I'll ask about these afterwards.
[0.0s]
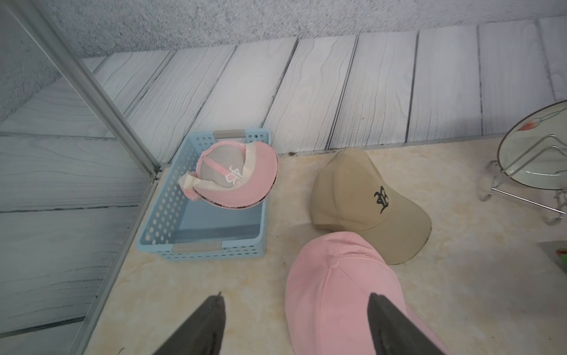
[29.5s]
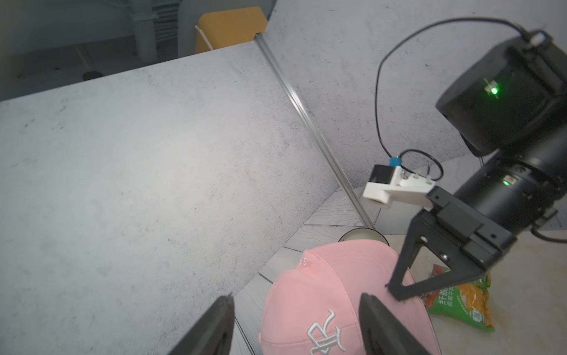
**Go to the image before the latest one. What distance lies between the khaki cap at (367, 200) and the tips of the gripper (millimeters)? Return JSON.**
{"value_mm": 300}

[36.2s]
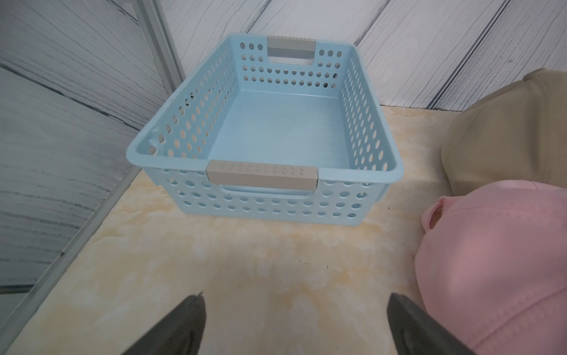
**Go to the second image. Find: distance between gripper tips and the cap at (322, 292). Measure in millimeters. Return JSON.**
{"value_mm": 118}

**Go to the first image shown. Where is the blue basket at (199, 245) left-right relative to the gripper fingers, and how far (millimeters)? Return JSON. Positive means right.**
{"right_mm": -150}

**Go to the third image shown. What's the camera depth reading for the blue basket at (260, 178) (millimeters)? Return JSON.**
{"value_mm": 143}

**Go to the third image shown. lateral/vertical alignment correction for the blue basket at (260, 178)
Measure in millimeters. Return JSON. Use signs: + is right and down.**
{"right_mm": -21, "down_mm": -29}

